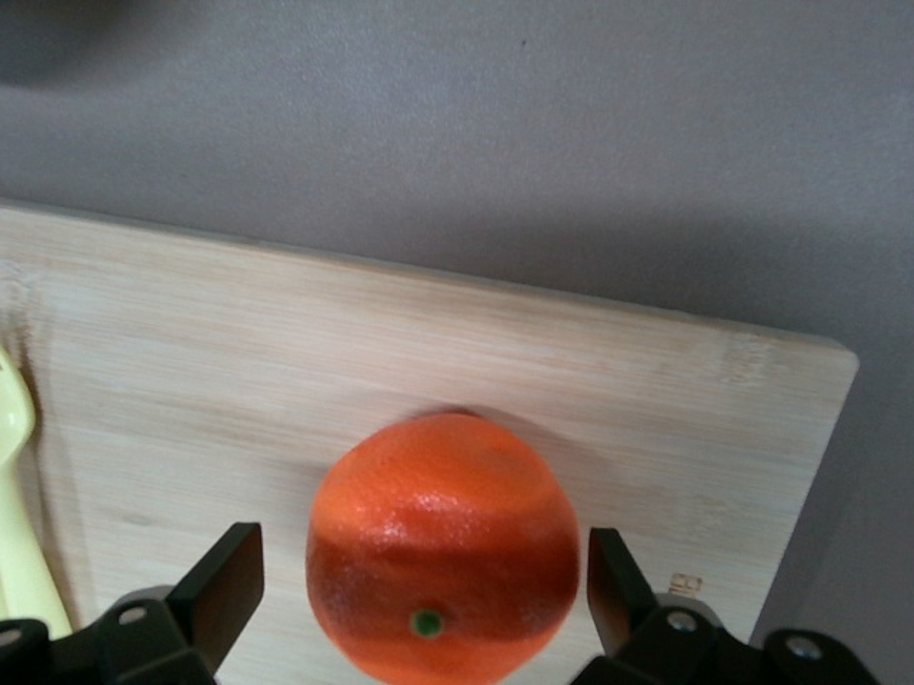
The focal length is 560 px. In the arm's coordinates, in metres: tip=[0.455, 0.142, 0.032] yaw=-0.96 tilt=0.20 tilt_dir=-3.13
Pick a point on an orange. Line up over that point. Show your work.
Orange: pixel (444, 547)
Where the gripper would land: (426, 557)
Offset right in the picture ≈ 0.011 m
Offset up in the picture ≈ 0.024 m
Picture right, in the arm's axes = (cos(yaw), sin(yaw)) = (cos(-0.96), sin(-0.96)) = (0.574, -0.819)
Picture up, in the arm's axes = (-sin(yaw), cos(yaw)) = (0.819, 0.574)
Move = offset right * picture right + offset up * picture up = 0.011 * (0.574, -0.819) + 0.024 * (0.819, 0.574) = (0.026, 0.005) m
New position = tip + move = (0.455, 0.142) + (0.026, 0.005) = (0.481, 0.147) m
Distance to move = sqrt(0.026^2 + 0.005^2) = 0.026 m
Lined up before moving (within 0.02 m)? 0.026 >= 0.02, so no
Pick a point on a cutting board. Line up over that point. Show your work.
Cutting board: pixel (429, 358)
Where the gripper would land: (426, 557)
Offset right in the picture ≈ 0.000 m
Offset up in the picture ≈ 0.055 m
Picture right, in the arm's axes = (cos(yaw), sin(yaw)) = (cos(-0.96), sin(-0.96)) = (0.574, -0.819)
Picture up, in the arm's axes = (-sin(yaw), cos(yaw)) = (0.819, 0.574)
Move = offset right * picture right + offset up * picture up = 0.000 * (0.574, -0.819) + 0.055 * (0.819, 0.574) = (0.045, 0.032) m
New position = tip + move = (0.455, 0.142) + (0.045, 0.032) = (0.500, 0.174) m
Distance to move = sqrt(0.045^2 + 0.032^2) = 0.055 m
Lined up before moving (within 0.02 m)? 0.055 >= 0.02, so no
